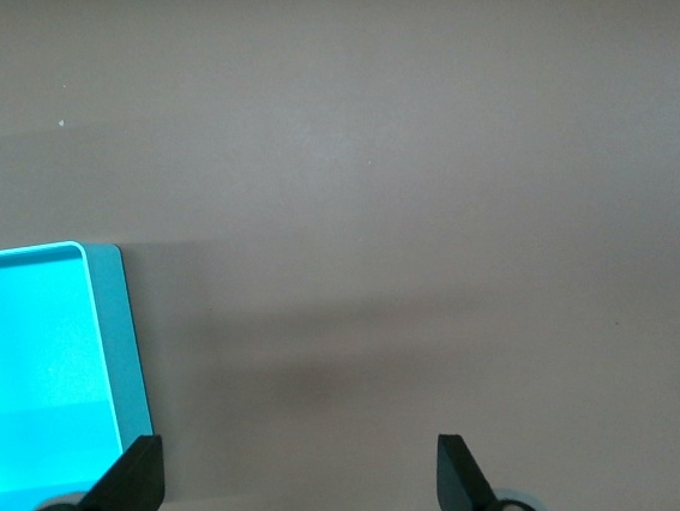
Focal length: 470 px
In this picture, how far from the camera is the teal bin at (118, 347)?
about 19.9in
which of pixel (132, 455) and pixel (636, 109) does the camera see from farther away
pixel (636, 109)
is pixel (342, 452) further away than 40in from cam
no
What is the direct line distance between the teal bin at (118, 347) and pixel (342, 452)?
about 12.1in
